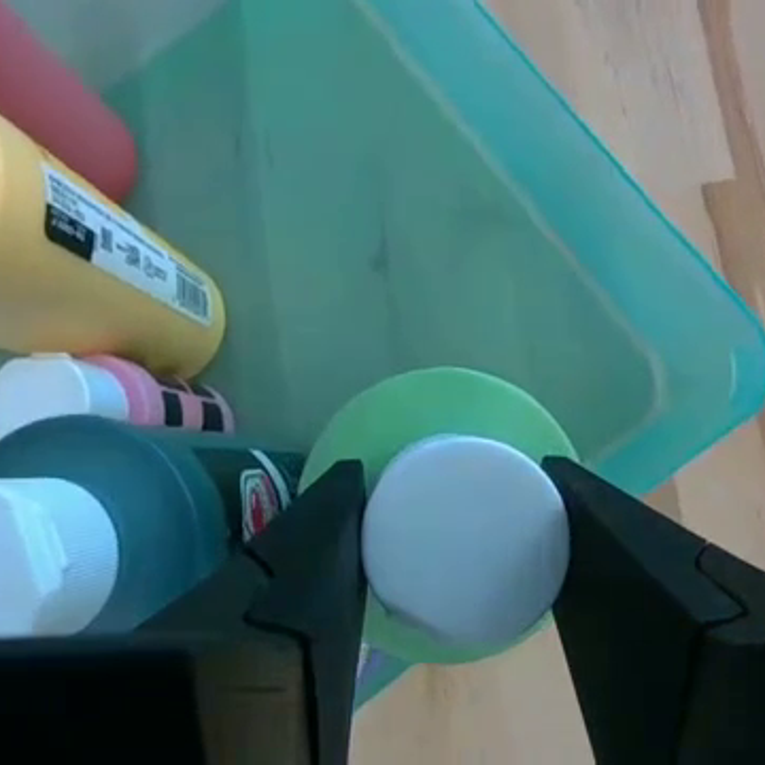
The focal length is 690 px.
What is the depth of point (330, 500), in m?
0.089
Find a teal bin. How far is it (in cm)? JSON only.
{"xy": [421, 230], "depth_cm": 25.9}
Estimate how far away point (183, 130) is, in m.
0.270
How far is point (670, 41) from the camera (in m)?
0.259
